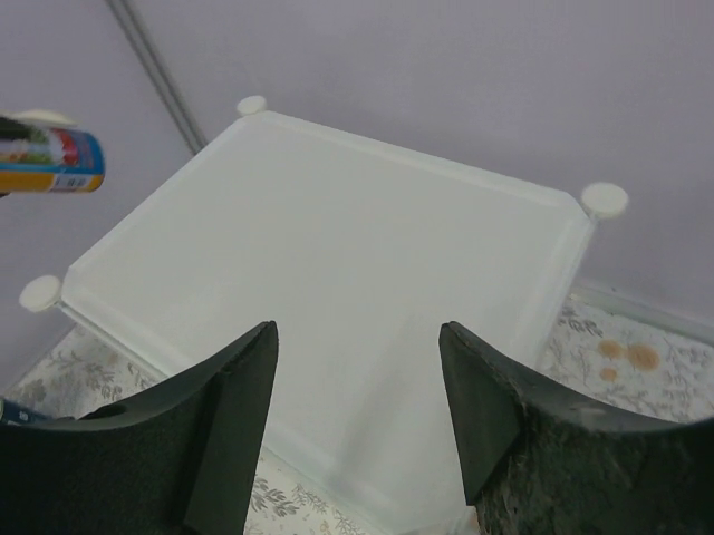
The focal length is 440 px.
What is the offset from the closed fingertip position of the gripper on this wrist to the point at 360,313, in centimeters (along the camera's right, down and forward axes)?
(0.1, 1.3, 18.3)

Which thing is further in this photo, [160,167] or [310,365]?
[160,167]

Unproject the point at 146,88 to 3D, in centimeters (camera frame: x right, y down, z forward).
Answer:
(-39.3, -33.8, 79.2)

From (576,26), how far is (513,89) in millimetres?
90

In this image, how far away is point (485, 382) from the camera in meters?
0.09

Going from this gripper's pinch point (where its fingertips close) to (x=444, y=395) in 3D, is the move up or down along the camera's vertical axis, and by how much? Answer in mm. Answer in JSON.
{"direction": "down", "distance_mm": 62}

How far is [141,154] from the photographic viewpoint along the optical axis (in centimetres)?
82.8

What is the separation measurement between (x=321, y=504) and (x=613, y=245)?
1.681 ft

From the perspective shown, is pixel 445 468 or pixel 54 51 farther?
pixel 54 51

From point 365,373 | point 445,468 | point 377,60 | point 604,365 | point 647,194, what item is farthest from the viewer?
point 604,365

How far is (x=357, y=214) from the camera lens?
1.292 ft

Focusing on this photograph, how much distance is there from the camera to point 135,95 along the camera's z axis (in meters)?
0.78

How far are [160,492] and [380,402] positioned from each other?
23.5 cm

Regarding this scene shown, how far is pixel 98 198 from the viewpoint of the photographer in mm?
787

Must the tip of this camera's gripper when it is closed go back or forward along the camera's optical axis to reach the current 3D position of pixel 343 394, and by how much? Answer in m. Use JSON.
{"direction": "forward", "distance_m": 0.148}

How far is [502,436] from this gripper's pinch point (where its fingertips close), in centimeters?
7.3

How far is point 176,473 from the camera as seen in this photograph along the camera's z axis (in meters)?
0.07

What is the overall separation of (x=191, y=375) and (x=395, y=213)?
309 mm

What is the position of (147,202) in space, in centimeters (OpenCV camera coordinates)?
(-22.0, -7.3, 44.8)

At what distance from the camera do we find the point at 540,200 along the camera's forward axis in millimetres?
370

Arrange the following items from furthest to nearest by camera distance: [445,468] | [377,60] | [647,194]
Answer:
[377,60] → [647,194] → [445,468]

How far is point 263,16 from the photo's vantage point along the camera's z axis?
0.59 metres

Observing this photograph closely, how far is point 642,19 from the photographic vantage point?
1.254 feet

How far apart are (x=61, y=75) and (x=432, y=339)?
2.365 ft

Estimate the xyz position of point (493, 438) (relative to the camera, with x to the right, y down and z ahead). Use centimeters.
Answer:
(2.7, 3.4, 8.9)

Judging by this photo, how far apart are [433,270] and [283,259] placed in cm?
12.7

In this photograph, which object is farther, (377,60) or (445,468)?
(377,60)
